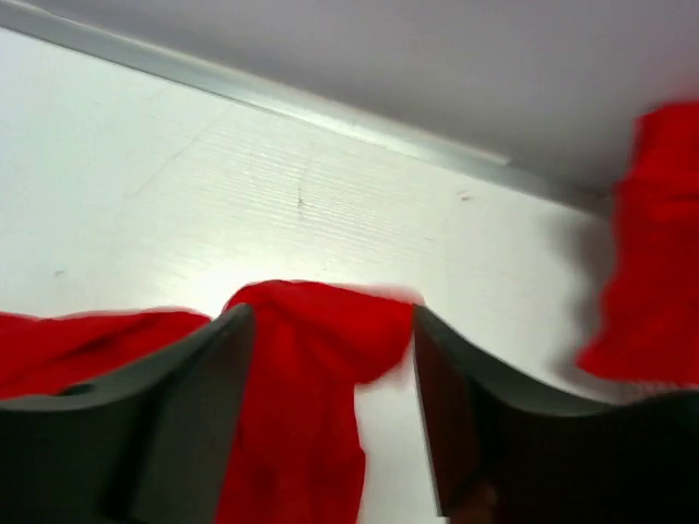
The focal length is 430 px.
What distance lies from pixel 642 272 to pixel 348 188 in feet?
0.698

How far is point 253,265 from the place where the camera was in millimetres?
315

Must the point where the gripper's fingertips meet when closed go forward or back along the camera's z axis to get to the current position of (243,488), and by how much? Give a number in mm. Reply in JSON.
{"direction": "forward", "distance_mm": 113}

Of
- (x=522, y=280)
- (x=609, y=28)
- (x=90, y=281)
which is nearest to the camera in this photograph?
(x=609, y=28)

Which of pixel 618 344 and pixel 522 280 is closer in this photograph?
pixel 618 344

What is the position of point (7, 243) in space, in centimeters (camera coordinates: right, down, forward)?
(-23.8, -1.7, 29.4)

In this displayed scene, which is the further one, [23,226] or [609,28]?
[23,226]

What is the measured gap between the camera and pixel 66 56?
0.333 metres

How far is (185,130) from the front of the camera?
1.091ft

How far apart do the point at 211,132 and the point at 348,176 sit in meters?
0.114

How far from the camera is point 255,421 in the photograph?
270 mm

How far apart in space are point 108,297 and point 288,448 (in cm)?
16.1

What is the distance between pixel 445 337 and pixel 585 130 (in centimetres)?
29.9

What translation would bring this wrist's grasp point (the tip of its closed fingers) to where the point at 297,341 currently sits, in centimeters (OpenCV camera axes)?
(-2.8, 3.1, 12.8)

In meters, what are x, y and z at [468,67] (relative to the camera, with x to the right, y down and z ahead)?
(0.084, -0.143, 0.301)

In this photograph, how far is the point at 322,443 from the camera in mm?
277

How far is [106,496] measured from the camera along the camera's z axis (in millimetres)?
63

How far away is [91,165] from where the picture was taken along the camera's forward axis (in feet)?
1.034

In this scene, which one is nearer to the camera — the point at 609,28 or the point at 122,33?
the point at 609,28

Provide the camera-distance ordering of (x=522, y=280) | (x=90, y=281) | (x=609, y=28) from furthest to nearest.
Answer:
(x=522, y=280) → (x=90, y=281) → (x=609, y=28)

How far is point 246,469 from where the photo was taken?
26.5cm

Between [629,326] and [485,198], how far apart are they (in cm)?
14.4

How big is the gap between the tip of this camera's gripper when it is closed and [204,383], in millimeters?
60

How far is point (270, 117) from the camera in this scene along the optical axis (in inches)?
13.62

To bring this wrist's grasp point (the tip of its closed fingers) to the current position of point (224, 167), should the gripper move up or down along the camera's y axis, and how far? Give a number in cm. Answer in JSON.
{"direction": "up", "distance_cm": 9.5}

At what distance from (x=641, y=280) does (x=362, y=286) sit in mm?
187

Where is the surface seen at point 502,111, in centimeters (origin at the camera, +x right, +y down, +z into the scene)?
(12.0, -12.3, 33.5)
